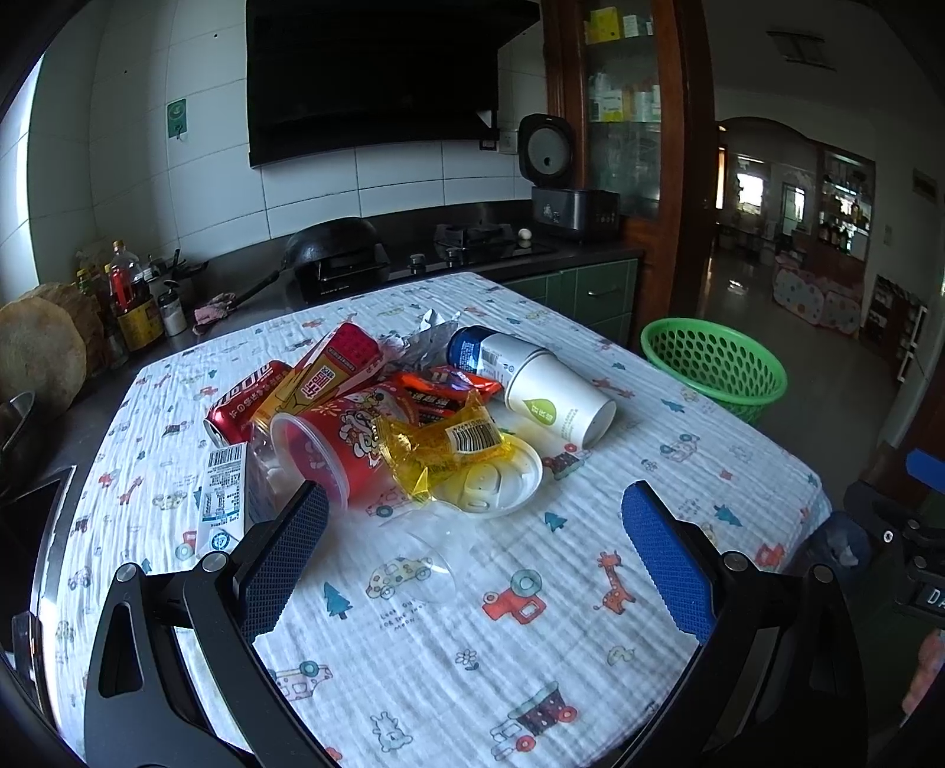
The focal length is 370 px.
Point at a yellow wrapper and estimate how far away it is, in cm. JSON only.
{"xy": [449, 443], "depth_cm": 24.6}
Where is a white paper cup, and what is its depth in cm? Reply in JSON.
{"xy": [556, 401], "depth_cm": 30.9}
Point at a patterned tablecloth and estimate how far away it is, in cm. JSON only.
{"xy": [473, 638], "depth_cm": 18.3}
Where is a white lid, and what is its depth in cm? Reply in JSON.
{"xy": [497, 479], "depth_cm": 28.8}
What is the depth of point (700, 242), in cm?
113.6
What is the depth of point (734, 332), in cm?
56.0
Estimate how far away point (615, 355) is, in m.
0.467
